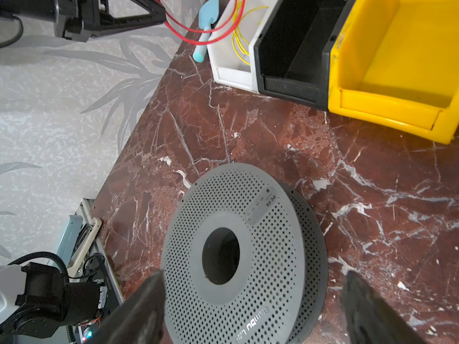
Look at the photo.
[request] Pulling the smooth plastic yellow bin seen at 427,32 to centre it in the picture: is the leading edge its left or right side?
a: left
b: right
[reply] a: left
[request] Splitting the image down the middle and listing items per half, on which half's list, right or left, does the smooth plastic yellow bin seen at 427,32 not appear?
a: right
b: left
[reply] b: left
